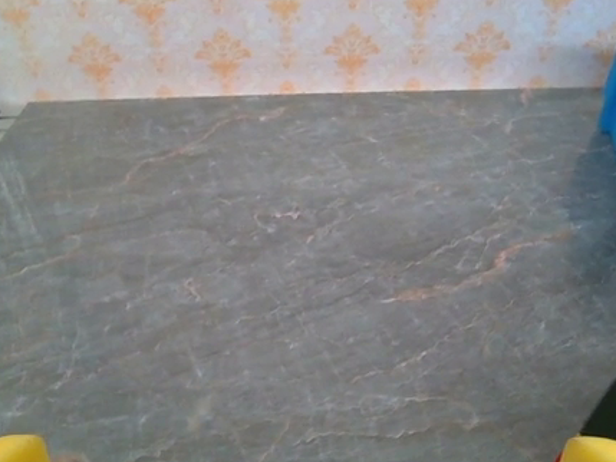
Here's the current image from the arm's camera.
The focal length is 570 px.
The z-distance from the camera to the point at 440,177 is 50.1 cm.
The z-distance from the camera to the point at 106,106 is 61.6 cm.
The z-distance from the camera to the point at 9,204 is 48.2 cm.
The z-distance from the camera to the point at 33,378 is 34.2 cm.
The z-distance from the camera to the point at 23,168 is 52.4 cm.
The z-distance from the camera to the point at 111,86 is 64.5 cm.
